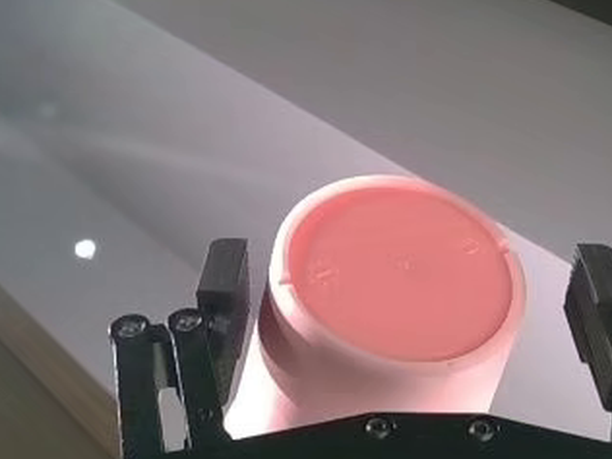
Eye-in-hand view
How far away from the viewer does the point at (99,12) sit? Roughly 38.8 inches from the viewpoint.
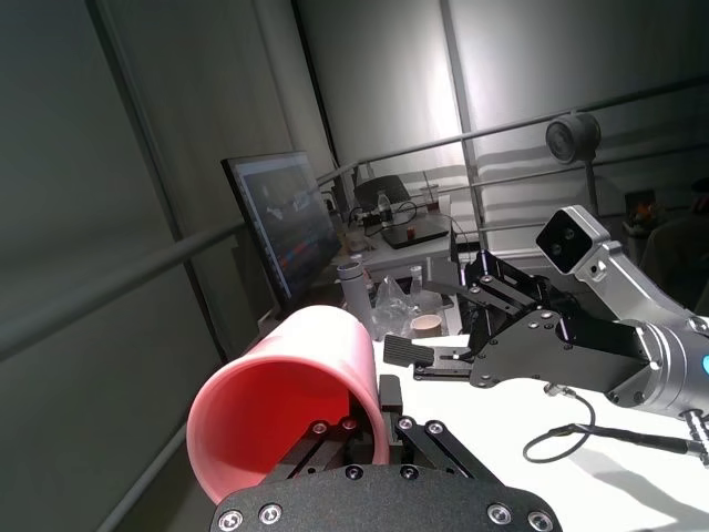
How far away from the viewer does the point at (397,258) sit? Roughly 57.8 inches from the viewpoint.
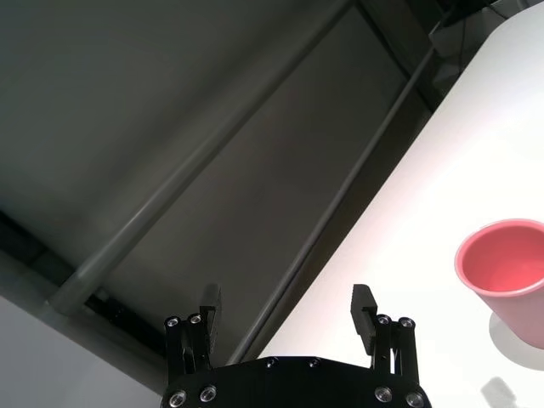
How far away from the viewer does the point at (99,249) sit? Roughly 22.3 inches from the viewpoint.
